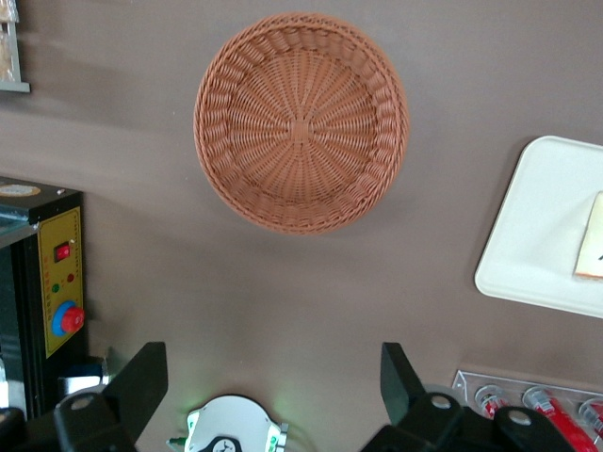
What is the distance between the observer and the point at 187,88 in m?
0.54

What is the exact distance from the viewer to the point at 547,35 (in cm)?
49.3

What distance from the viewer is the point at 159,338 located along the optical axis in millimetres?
683

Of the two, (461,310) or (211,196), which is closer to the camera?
(211,196)

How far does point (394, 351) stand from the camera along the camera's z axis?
0.13 metres

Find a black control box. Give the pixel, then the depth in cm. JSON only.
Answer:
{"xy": [53, 301], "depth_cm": 56.4}

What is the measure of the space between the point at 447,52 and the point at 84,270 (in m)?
0.68

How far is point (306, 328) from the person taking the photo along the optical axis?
660 mm

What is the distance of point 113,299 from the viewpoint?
2.169 feet

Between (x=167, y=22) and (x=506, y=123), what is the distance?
1.668ft

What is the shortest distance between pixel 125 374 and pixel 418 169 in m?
0.52

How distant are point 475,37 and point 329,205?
30.7cm

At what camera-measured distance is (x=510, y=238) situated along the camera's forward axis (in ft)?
1.92

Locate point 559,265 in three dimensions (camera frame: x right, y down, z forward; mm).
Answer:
(418, 56, 595)

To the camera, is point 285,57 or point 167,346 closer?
point 285,57

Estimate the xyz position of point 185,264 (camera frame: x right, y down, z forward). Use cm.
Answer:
(-20.6, 5.7, 63.1)

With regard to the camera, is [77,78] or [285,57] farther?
[77,78]

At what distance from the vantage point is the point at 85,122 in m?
0.56
